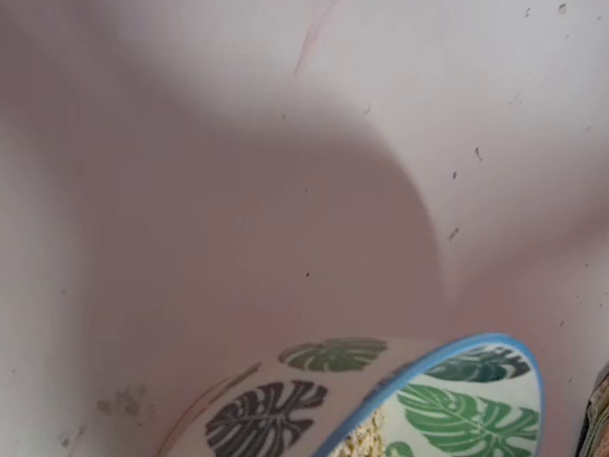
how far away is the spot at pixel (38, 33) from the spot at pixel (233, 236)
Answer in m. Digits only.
0.060
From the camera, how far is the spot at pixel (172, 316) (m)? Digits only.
0.136
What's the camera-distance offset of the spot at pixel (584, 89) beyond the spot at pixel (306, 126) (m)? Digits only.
0.107
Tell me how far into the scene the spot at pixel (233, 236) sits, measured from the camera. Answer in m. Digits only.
0.144
